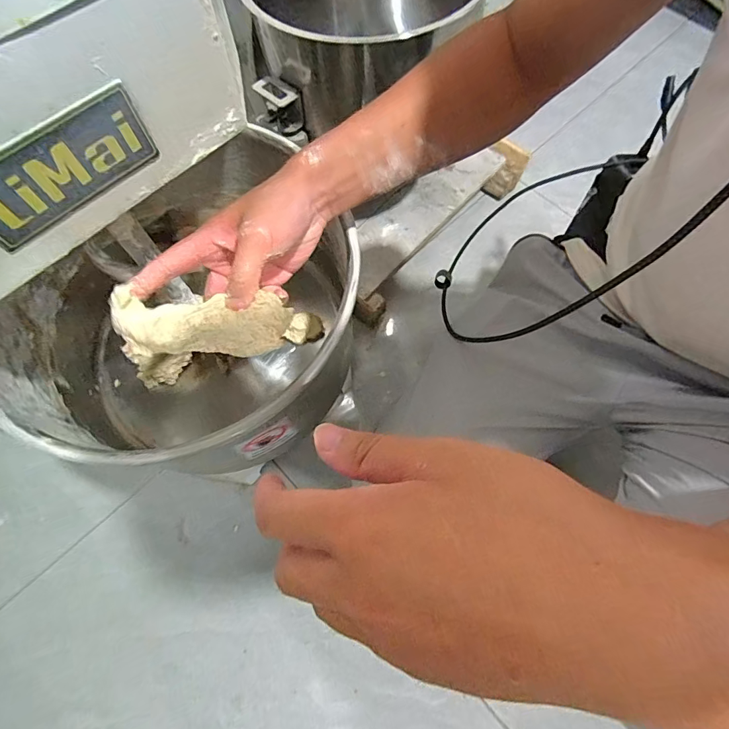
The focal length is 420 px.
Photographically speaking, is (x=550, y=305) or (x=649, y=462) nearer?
(x=649, y=462)

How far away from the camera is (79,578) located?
0.68 m

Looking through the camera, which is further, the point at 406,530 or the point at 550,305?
the point at 550,305

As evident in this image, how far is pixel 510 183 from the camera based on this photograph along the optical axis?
958 mm

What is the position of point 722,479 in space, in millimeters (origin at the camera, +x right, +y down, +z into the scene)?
(226, 73, 265)

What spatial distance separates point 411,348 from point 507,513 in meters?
0.71

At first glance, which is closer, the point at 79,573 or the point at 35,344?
the point at 35,344

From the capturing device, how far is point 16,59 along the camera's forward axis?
214 millimetres

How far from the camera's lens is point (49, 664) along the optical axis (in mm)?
636

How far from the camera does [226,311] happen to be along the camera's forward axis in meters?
0.30

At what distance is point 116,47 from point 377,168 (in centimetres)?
18.9

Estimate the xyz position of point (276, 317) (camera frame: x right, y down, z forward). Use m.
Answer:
(-0.065, -0.034, 0.309)

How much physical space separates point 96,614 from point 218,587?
7.47 inches

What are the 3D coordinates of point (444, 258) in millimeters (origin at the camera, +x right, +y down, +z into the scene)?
(171, -225, 894)

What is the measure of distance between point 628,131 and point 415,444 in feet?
3.76

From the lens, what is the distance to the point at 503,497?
0.420ft

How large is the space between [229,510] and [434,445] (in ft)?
2.13

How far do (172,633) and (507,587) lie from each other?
0.72 meters

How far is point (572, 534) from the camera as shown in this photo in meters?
0.12

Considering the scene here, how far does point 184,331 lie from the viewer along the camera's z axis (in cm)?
30.5

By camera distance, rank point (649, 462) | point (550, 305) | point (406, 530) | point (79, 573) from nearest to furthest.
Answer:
point (406, 530)
point (649, 462)
point (550, 305)
point (79, 573)

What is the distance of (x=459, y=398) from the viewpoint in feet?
1.49

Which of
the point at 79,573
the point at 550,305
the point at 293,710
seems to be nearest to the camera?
the point at 550,305
